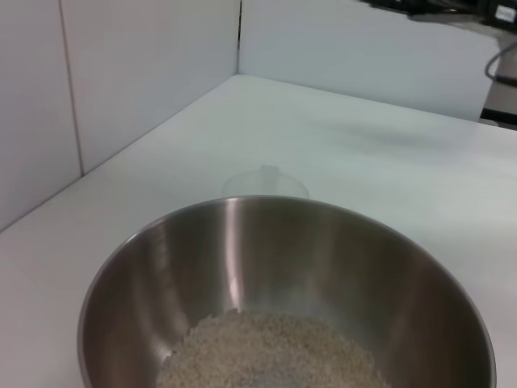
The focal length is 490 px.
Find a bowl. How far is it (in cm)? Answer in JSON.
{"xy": [302, 258], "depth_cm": 37.8}
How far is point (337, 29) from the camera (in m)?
0.743
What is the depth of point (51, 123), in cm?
46.7
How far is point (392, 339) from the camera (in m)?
0.337
